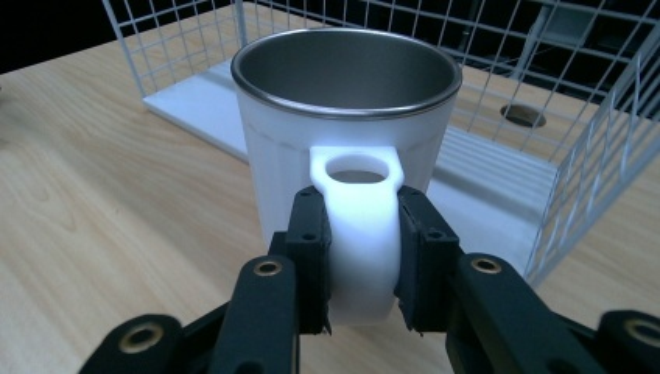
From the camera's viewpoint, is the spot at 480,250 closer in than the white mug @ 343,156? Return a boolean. False
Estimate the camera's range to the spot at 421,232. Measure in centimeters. 7.5 centimeters
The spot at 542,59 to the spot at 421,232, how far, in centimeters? 216.9 centimeters
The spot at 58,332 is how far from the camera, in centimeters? 20.1 centimeters
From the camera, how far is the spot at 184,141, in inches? 13.2 inches
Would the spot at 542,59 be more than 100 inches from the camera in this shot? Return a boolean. False
